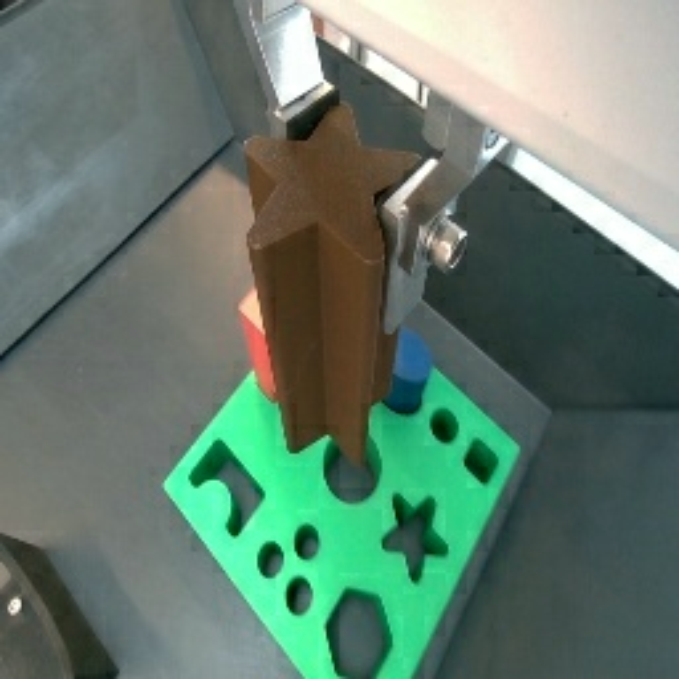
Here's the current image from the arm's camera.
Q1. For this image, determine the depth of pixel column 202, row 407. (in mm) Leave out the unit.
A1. 443

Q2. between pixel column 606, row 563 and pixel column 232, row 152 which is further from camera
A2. pixel column 232, row 152

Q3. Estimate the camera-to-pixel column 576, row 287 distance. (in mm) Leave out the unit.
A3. 375

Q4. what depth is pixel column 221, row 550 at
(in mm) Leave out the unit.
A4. 342

